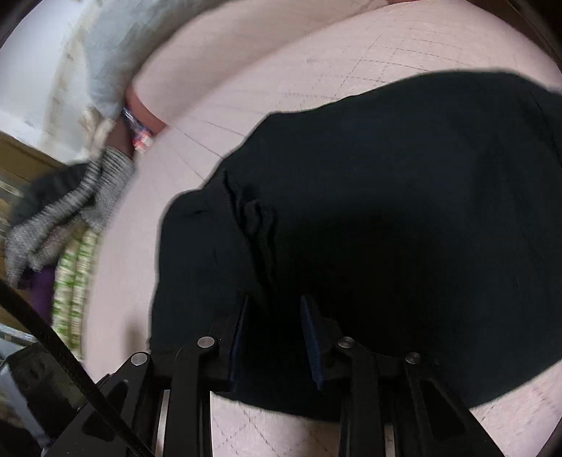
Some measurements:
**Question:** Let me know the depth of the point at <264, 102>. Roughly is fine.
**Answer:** about 27 cm

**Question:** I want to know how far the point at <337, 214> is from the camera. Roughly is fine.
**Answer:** about 14 cm

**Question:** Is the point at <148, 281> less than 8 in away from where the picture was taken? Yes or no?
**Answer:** no

